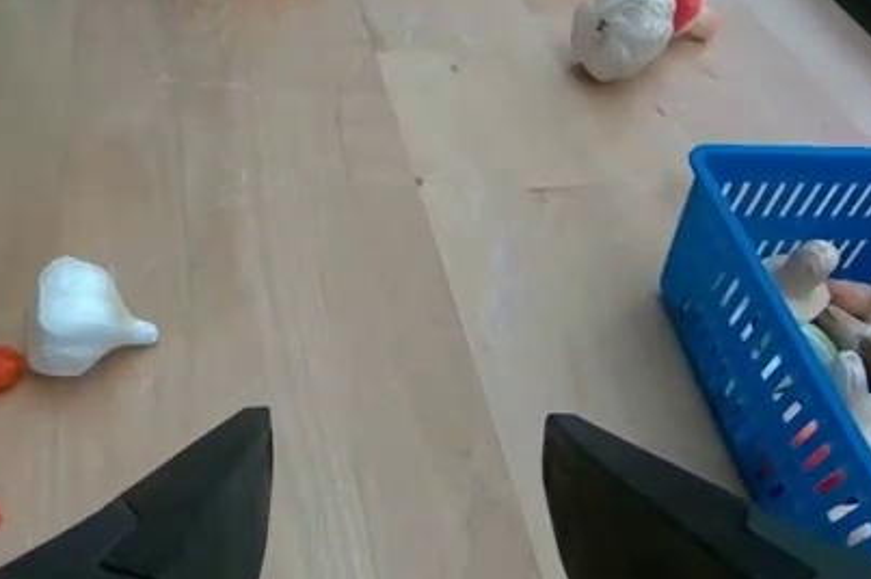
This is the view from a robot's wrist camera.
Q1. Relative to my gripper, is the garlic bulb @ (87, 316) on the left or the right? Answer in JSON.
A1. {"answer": "left"}

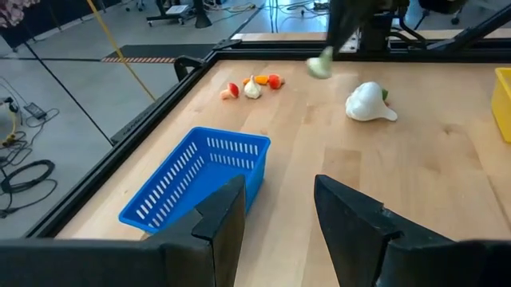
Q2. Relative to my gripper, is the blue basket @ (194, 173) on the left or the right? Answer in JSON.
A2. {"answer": "left"}

